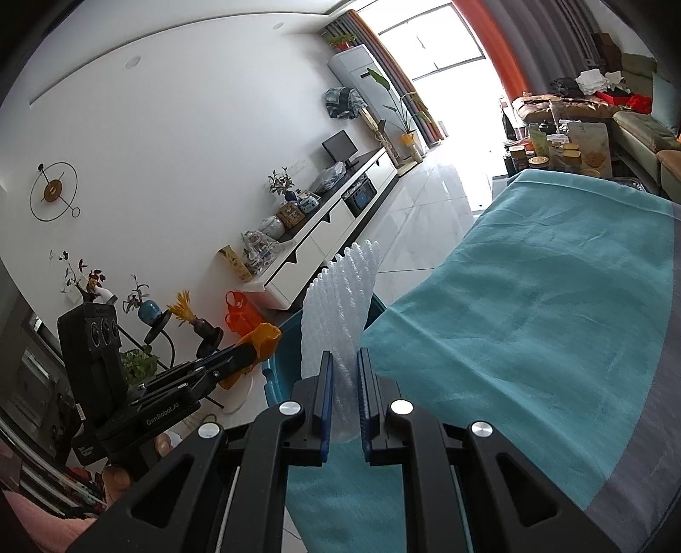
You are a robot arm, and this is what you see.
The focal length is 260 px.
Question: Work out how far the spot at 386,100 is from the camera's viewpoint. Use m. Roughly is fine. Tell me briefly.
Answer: The spot at 386,100 sits about 2.4 meters away.

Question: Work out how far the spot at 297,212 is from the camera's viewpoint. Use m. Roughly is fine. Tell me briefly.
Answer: The spot at 297,212 sits about 1.9 meters away.

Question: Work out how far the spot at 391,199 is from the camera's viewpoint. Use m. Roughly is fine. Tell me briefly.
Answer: The spot at 391,199 sits about 2.4 meters away.

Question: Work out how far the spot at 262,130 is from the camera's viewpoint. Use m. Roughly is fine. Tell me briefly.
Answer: The spot at 262,130 sits about 1.8 meters away.

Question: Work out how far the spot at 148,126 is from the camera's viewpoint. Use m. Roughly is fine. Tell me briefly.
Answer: The spot at 148,126 sits about 1.2 meters away.

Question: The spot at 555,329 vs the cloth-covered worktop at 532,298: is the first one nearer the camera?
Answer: yep

